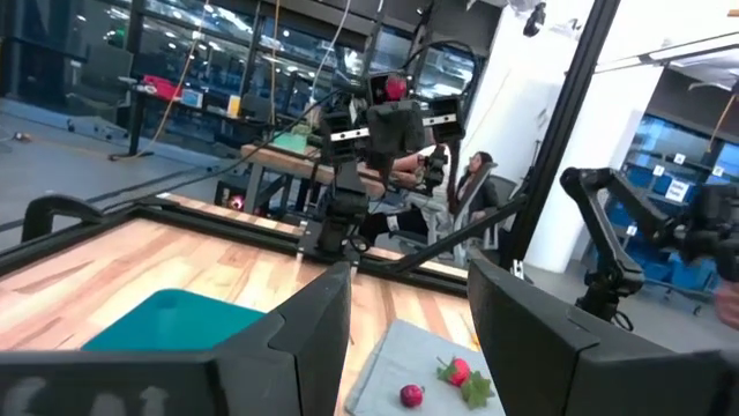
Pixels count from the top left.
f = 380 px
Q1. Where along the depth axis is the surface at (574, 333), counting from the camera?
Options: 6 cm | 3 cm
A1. 6 cm

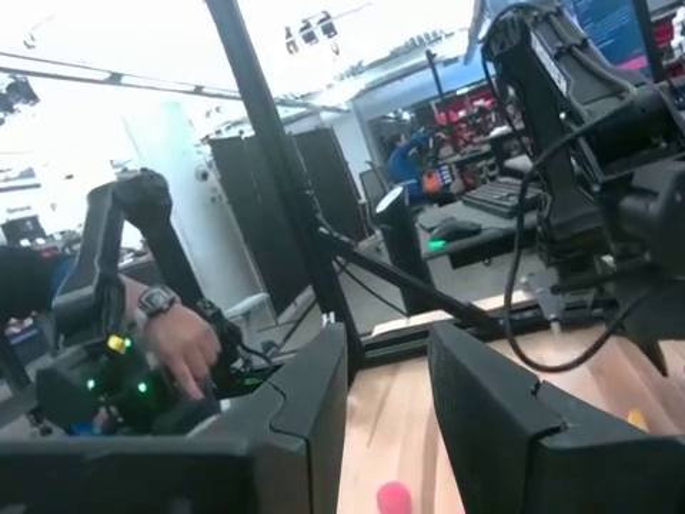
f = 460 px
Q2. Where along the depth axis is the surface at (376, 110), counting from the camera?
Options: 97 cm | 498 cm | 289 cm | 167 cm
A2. 498 cm

